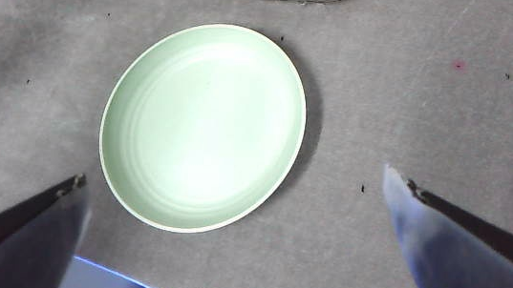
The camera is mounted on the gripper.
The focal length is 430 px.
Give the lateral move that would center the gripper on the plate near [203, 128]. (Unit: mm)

36 millimetres left

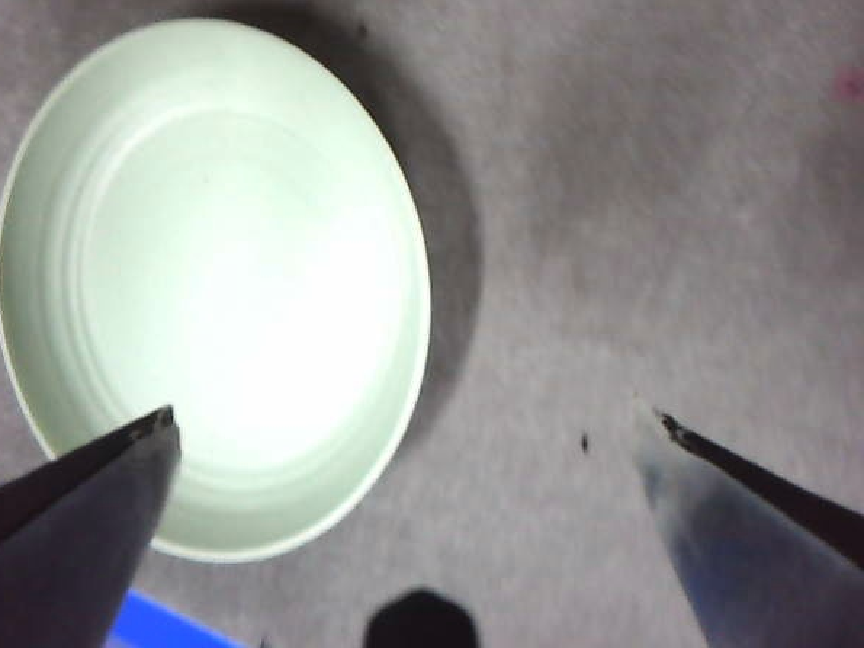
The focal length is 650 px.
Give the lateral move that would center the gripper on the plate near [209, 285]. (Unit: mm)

83 millimetres left

